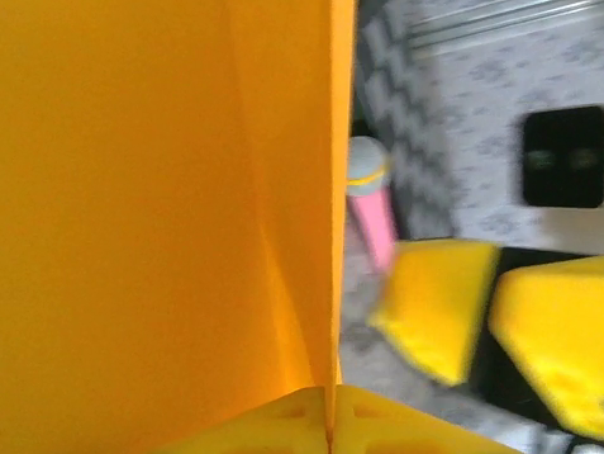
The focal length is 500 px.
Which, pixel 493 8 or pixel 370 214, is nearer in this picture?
pixel 370 214

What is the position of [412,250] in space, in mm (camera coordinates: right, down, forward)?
(38, 8, 169)

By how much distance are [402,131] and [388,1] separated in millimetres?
137

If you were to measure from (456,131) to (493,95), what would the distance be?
73 millimetres

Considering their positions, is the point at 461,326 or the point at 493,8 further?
the point at 493,8

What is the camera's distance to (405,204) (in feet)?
1.74

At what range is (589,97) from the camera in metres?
0.66

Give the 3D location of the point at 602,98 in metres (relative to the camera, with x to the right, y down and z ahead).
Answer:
(0.403, -0.173, 0.647)

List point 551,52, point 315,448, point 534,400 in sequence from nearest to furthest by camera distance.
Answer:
point 315,448 → point 534,400 → point 551,52

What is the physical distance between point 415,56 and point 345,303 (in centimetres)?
48.5

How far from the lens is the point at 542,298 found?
12.4 centimetres

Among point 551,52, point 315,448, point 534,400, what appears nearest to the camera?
point 315,448

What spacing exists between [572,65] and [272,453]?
0.75m

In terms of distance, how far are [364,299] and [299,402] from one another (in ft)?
1.46

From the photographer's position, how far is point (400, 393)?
0.59 metres

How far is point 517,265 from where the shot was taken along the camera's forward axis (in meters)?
0.20

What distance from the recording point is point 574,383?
0.402ft

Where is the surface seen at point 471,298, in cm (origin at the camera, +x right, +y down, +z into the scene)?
(6.5, 2.7, 18.7)

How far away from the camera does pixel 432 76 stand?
2.556 ft

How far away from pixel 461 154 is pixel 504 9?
0.21m

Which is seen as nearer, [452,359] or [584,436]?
[584,436]

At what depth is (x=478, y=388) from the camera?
193 millimetres

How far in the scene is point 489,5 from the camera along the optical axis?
2.267ft
